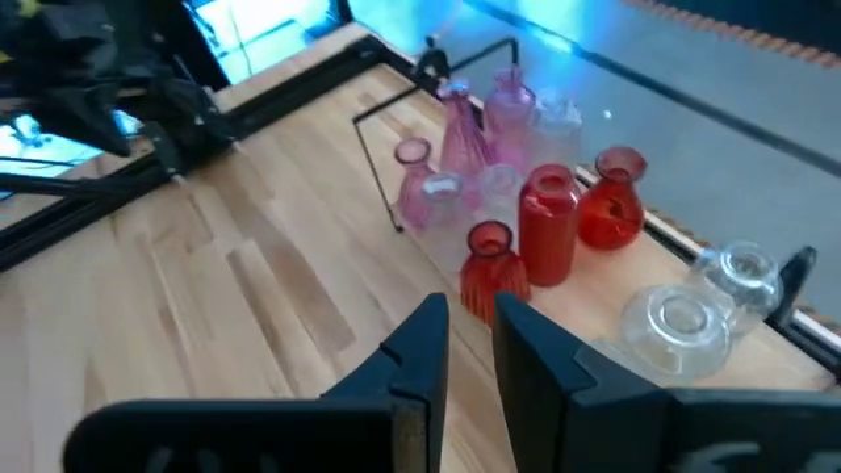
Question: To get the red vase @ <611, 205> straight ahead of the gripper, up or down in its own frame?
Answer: Down.

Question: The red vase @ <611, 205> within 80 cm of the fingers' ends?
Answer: Yes.

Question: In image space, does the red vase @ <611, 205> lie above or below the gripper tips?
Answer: Above.

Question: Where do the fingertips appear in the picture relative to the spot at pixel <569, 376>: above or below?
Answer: Above.

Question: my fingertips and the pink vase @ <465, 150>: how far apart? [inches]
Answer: 14.0 in.

